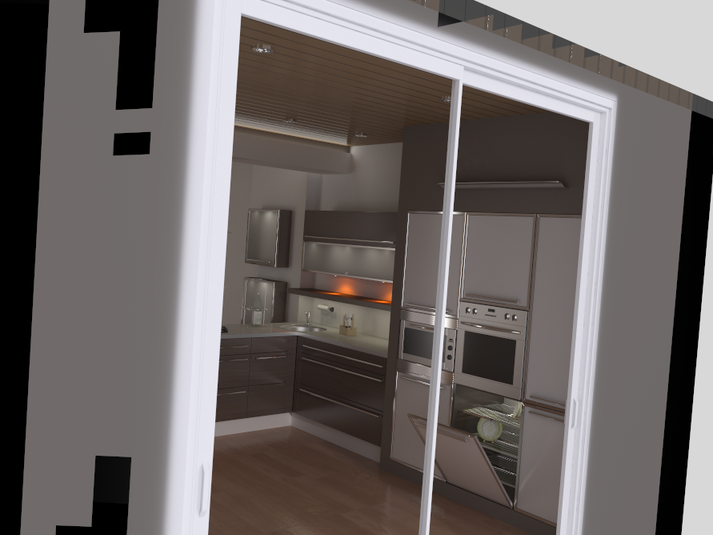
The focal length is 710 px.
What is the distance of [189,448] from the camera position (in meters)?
2.19

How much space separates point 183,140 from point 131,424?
2.74 ft

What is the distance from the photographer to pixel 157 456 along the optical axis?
2.12 m

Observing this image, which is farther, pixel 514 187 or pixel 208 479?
pixel 514 187

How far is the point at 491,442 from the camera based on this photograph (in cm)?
501

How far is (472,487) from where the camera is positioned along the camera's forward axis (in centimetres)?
487

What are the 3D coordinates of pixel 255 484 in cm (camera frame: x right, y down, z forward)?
(-72, 155, 510)

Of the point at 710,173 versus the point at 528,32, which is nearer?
the point at 528,32

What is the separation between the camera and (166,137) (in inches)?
81.1

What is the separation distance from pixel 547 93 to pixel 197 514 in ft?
7.69

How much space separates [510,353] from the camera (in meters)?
4.69

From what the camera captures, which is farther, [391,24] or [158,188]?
[391,24]

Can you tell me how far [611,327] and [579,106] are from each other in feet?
3.84

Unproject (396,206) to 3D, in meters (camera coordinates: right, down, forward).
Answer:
(0.36, -0.56, 6.44)

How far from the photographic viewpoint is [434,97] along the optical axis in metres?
4.33

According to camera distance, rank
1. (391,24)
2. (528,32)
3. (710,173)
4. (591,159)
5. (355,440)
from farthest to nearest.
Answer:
(355,440) > (710,173) > (591,159) > (528,32) > (391,24)

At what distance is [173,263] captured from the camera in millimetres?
2104

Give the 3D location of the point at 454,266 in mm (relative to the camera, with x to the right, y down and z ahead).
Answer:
(709, -9, 5099)

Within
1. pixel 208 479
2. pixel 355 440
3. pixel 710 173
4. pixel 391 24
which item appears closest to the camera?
pixel 208 479

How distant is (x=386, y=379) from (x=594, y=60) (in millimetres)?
3019

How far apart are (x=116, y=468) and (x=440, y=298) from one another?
1.44m

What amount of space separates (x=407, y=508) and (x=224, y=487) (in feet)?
4.23

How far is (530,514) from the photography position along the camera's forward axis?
14.9ft
